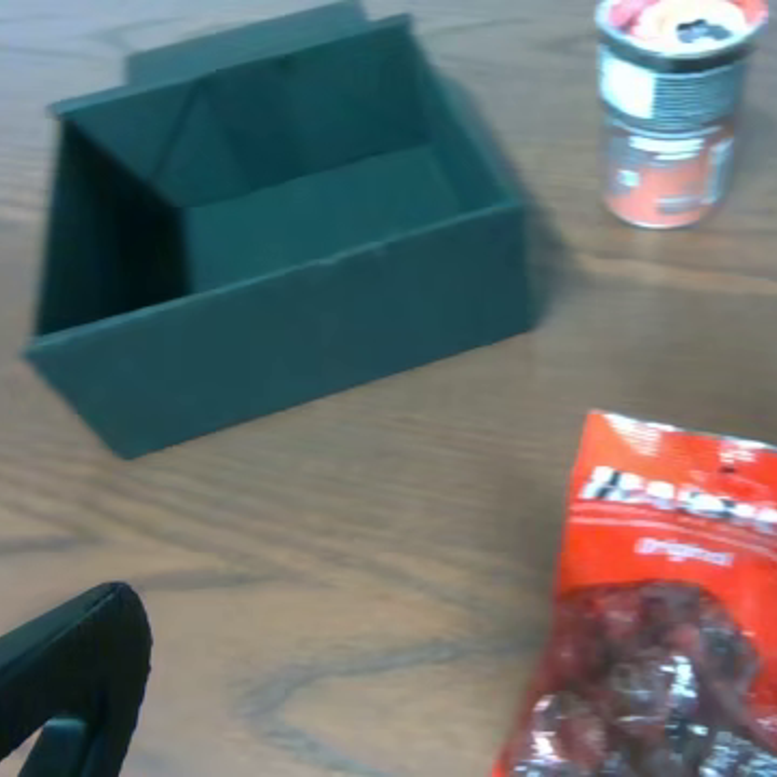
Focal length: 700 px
Q: left or right of the gripper, the box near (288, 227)?
A: left
Q: left or right of the gripper, the red foil snack bag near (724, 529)?
A: right
Q: In gripper-forward terms, how far away is the red foil snack bag from the tips? In centimetres, please.
A: about 12.3 cm
